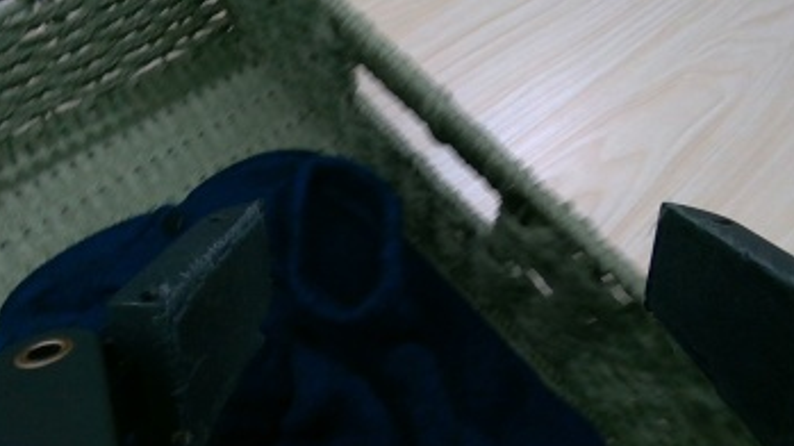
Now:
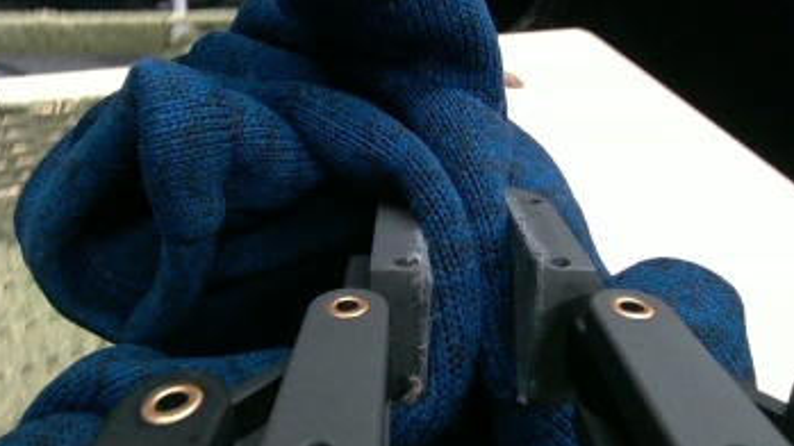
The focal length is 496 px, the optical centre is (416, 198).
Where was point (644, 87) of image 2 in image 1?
out of view
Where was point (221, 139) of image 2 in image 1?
moved
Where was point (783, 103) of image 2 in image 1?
out of view
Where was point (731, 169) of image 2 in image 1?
out of view
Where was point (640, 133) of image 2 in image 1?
out of view
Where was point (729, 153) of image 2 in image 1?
out of view
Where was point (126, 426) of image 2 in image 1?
on the gripper
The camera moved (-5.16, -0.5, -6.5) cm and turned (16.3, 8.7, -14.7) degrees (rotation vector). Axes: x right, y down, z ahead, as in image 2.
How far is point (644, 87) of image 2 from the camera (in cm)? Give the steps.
In image 1: out of view, so can't triangulate
Depth by eye ~ 64.9 cm
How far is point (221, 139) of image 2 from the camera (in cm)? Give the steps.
In image 1: it moved, so can't triangulate
Depth by eye ~ 8.6 cm
